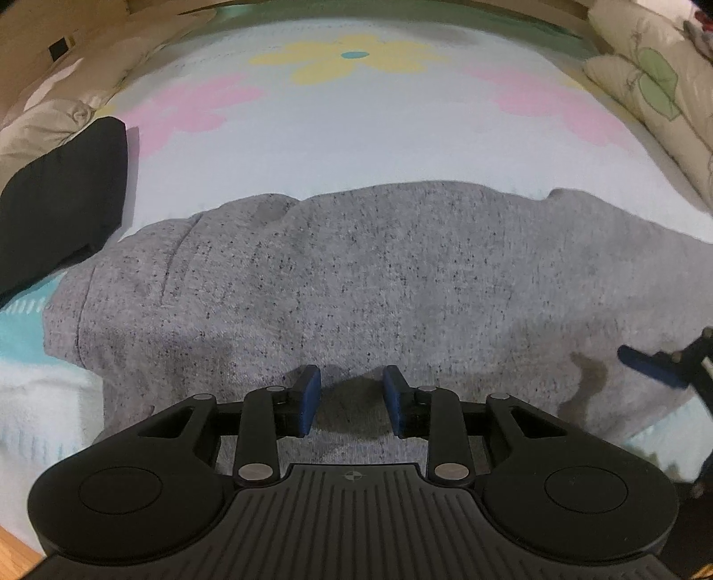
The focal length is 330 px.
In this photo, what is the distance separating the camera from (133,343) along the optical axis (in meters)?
0.155

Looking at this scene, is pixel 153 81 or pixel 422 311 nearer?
pixel 422 311

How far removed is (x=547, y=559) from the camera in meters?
0.035

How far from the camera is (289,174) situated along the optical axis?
0.296m

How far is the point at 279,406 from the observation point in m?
0.102

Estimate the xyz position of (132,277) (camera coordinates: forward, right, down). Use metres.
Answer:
(0.169, -0.129, -0.015)

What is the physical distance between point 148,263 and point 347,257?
0.391 ft

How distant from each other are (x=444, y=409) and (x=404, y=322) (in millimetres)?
77

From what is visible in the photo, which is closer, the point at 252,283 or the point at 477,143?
the point at 252,283

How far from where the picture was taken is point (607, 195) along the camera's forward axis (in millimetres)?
293

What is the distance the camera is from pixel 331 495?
2.28 inches

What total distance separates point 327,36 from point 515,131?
0.466 meters

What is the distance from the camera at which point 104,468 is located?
5.4 centimetres

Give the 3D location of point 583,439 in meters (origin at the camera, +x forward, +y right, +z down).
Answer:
(0.064, 0.059, 0.034)

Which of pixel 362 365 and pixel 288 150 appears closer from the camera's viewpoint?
pixel 362 365

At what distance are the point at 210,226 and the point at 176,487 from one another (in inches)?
6.43

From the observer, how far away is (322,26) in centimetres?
58.2
